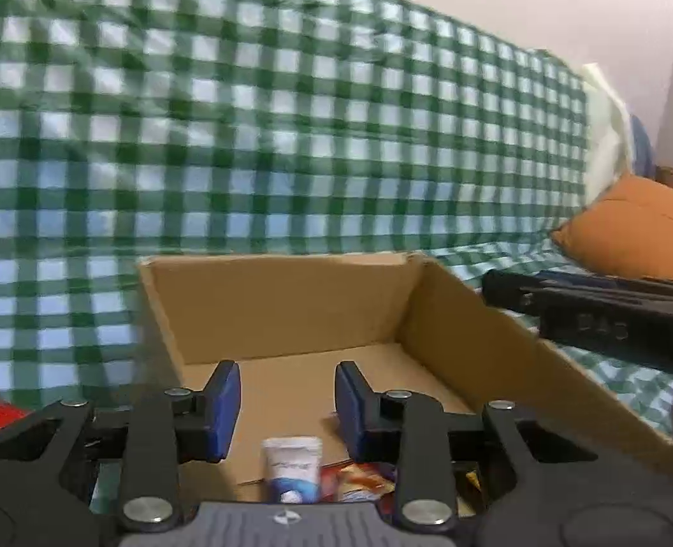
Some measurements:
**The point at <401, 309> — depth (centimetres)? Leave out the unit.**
48.6

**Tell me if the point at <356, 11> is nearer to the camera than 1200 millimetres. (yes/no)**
Yes

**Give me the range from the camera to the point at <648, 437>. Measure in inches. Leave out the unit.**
10.7

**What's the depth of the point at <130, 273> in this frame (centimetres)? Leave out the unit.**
52.1

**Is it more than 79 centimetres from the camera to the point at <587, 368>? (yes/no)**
No

